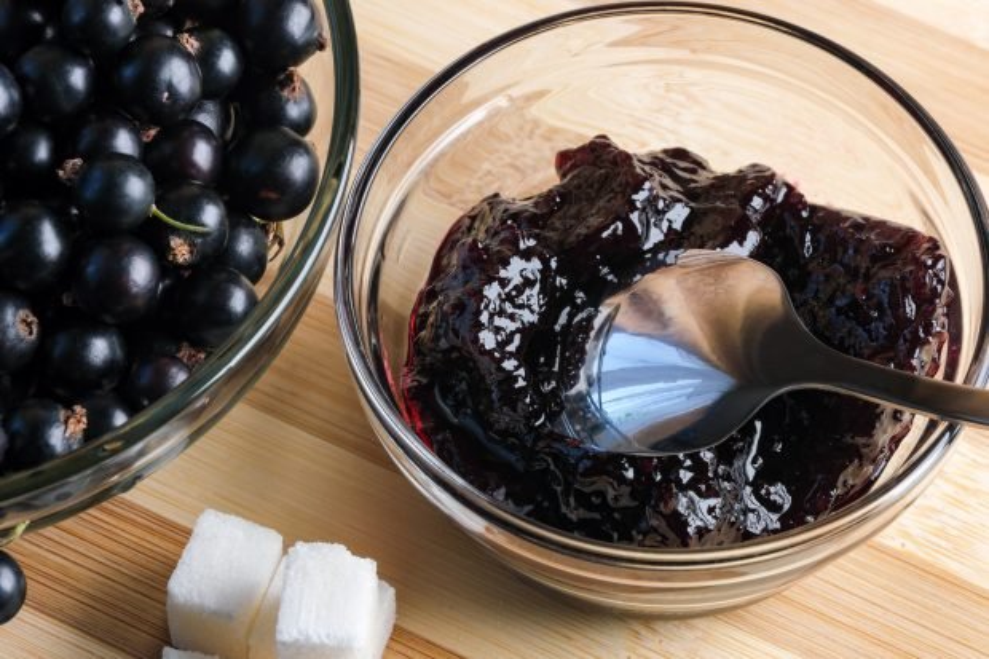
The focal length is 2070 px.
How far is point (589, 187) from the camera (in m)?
0.321
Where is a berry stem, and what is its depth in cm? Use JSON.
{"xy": [176, 222], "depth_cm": 30.7}
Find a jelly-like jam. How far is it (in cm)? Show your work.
Position in the image: (603, 248)
Edge pixels: (412, 353), (948, 339)
Apparent size = √((948 − 412)² + (353 − 339)²) = 536 px
Actual size ≈ 7.9 cm
Distance = focal length × actual size ÷ apparent size = 2070 × 7.9 ÷ 536 = 30.5 cm
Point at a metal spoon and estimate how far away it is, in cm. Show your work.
Position in the image: (721, 363)
Edge pixels: (587, 359), (986, 391)
Apparent size = √((986 − 587)² + (391 − 359)²) = 400 px
Actual size ≈ 6.0 cm
Distance = focal length × actual size ÷ apparent size = 2070 × 6.0 ÷ 400 = 31.1 cm
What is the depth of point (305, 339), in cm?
35.0
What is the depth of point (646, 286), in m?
0.312
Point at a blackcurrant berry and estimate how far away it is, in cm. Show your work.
Position in the image: (271, 174)
Edge pixels: (225, 185), (318, 163)
Apparent size = √((318 − 225)² + (185 − 163)²) = 96 px
Actual size ≈ 1.5 cm
Distance = focal length × actual size ÷ apparent size = 2070 × 1.5 ÷ 96 = 32.3 cm
